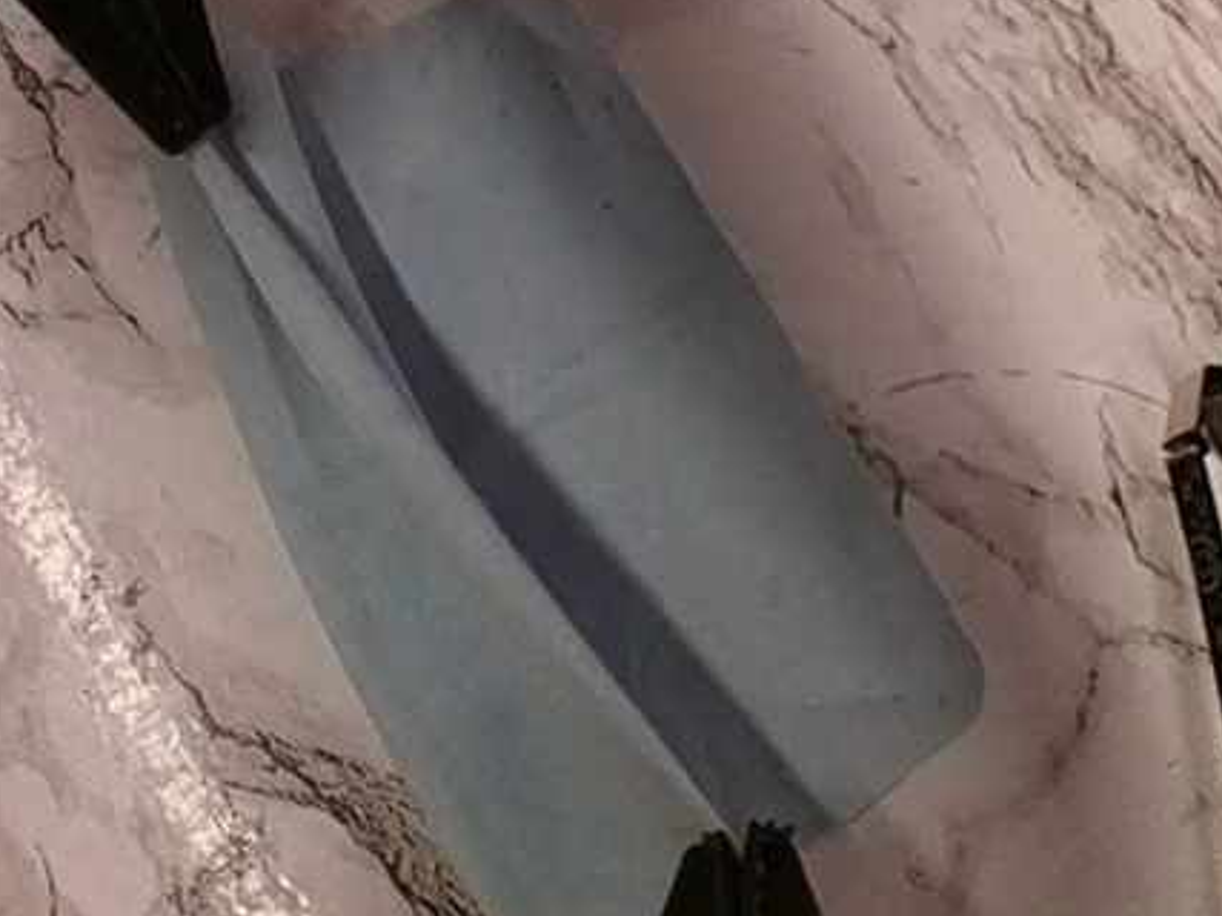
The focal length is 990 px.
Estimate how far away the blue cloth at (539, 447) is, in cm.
13.7
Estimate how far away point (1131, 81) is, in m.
0.175
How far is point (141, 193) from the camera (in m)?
0.126
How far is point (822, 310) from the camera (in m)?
0.146
